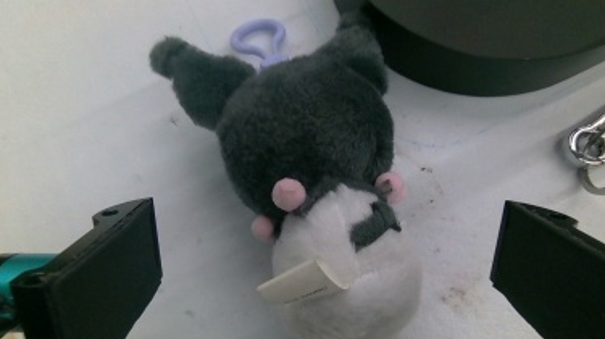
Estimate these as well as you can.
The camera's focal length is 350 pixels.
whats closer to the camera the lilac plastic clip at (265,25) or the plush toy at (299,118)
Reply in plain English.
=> Of the two, the lilac plastic clip at (265,25) and the plush toy at (299,118), the one nearest the camera is the plush toy.
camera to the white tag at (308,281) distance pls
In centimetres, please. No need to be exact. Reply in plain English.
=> From the lens, the white tag at (308,281) is about 9 centimetres away.
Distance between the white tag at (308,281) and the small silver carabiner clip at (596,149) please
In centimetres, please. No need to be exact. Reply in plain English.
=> The white tag at (308,281) and the small silver carabiner clip at (596,149) are 15 centimetres apart.
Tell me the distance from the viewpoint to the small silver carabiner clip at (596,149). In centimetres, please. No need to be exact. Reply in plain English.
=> In this image, the depth of the small silver carabiner clip at (596,149) is roughly 15 centimetres.
